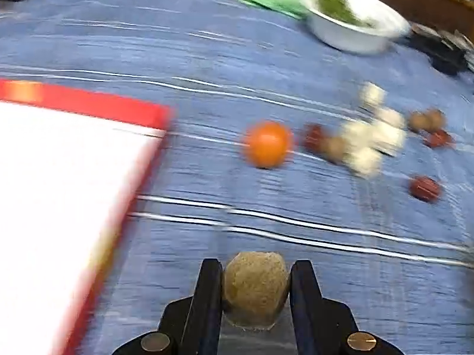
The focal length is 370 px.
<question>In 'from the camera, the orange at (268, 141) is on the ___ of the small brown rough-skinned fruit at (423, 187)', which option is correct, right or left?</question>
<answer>left</answer>
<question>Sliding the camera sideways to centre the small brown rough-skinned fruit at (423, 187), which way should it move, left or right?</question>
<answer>right</answer>
